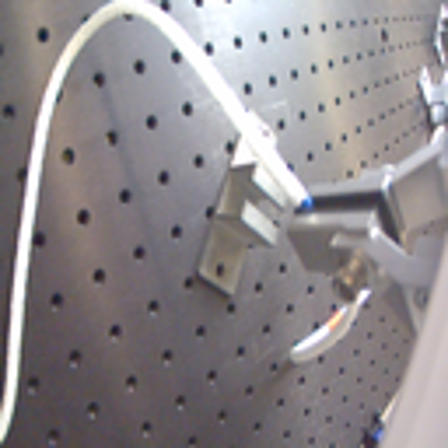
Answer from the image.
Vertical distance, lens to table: 186 mm
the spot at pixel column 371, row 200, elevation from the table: 124 mm
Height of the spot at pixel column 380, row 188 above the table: 128 mm
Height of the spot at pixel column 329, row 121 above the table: 0 mm
